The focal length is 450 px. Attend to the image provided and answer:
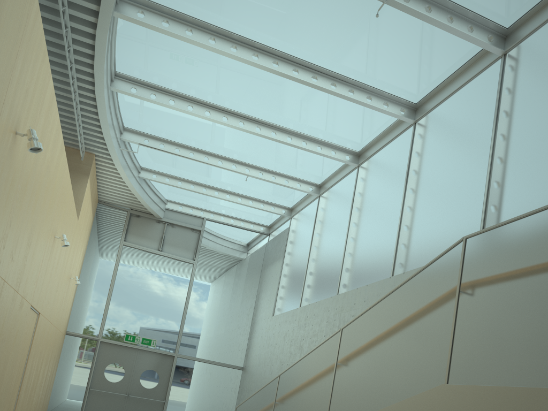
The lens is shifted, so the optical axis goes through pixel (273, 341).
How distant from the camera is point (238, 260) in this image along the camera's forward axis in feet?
43.0

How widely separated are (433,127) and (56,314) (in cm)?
742

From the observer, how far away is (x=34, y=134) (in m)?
3.83

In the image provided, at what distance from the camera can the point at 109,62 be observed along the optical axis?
21.6 ft

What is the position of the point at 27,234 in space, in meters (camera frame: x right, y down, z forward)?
(-2.72, -1.18, 5.01)

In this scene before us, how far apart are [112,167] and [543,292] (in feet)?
31.0

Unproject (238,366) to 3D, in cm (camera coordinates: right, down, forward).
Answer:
(-99, 70, 1290)

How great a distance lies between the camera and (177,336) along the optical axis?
12.4 meters

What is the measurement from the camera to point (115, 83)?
7192mm

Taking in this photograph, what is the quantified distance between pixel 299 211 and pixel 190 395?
18.5 feet

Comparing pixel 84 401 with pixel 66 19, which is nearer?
pixel 66 19

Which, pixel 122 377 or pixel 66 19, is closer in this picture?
pixel 66 19

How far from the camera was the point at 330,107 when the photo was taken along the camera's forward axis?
24.1 feet

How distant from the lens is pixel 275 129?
811cm

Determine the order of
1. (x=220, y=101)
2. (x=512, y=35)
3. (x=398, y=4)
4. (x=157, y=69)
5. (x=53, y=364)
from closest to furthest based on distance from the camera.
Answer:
(x=398, y=4)
(x=512, y=35)
(x=157, y=69)
(x=220, y=101)
(x=53, y=364)

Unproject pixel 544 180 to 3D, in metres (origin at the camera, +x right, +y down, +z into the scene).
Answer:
(2.69, -1.60, 4.53)

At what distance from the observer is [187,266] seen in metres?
12.6

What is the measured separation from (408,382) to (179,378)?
970cm

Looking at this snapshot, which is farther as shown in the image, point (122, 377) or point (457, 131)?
point (122, 377)

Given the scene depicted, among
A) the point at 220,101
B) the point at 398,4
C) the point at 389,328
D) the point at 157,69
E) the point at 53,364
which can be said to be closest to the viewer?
the point at 389,328

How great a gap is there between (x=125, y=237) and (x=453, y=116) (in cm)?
867

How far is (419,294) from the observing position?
340cm

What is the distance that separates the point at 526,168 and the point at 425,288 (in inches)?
99.8
